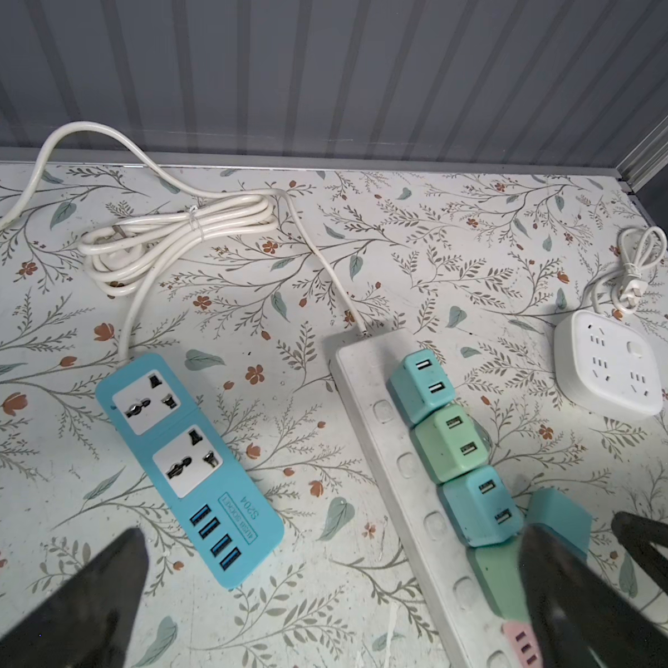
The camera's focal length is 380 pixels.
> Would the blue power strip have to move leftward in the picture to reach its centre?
no
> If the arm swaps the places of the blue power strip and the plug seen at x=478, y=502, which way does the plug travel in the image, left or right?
left
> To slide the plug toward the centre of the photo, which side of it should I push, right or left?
right
